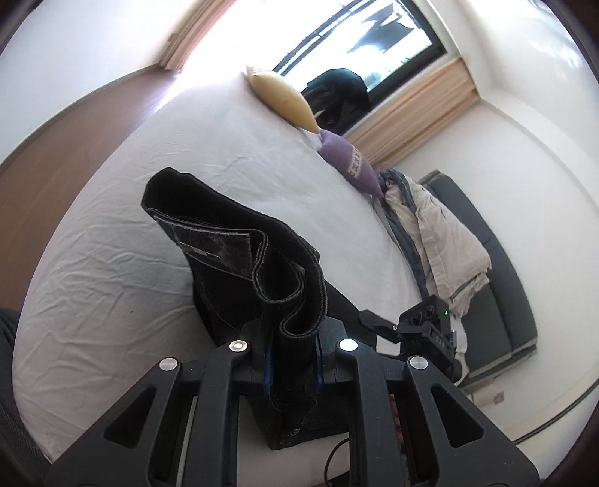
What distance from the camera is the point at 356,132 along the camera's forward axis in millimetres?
2830

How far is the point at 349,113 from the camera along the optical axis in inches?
91.73

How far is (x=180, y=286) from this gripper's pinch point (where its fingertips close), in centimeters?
20.7

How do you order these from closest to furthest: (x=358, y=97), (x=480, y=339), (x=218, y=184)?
(x=218, y=184)
(x=480, y=339)
(x=358, y=97)

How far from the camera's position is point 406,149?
2.945m

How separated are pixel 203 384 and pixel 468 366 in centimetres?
202.8

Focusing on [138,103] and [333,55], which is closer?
[138,103]

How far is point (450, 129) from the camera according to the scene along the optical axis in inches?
98.18

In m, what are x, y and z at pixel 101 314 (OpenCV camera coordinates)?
(-0.209, 0.077, 0.178)

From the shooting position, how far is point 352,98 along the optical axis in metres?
2.116

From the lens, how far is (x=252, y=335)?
0.095 m

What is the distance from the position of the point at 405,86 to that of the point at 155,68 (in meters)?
3.113

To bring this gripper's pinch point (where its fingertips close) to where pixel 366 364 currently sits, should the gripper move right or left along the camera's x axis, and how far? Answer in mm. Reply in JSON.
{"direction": "right", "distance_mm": 26}

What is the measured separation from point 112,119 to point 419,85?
3.218 m

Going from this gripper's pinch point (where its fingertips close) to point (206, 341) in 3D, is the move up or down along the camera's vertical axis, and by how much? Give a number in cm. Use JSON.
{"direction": "down", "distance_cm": 8.7}

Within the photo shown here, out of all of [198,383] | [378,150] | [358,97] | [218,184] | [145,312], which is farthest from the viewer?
[378,150]

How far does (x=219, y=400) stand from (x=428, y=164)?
11.240 feet

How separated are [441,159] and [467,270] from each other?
7.066ft

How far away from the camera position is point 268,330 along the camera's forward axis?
0.319 ft

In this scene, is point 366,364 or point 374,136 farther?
point 374,136

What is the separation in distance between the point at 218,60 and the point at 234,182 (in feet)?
9.791

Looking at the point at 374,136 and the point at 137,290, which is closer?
the point at 137,290

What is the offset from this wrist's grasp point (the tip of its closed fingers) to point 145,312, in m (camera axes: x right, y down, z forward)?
(-0.172, 0.046, 0.089)

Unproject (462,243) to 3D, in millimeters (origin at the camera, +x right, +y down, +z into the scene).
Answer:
(1035, 2, 1151)

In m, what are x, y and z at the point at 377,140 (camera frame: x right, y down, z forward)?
(1.149, -1.427, 2.849)

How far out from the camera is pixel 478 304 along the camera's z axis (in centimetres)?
142.1

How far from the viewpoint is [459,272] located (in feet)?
3.517
